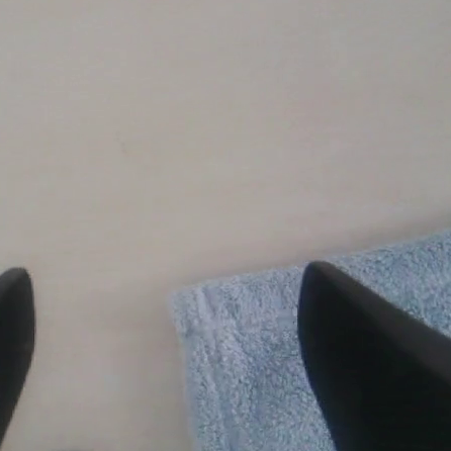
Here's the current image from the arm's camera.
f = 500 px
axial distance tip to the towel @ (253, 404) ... 77 millimetres.
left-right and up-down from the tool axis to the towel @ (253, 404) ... 37 millimetres to the right and 98 millimetres down.
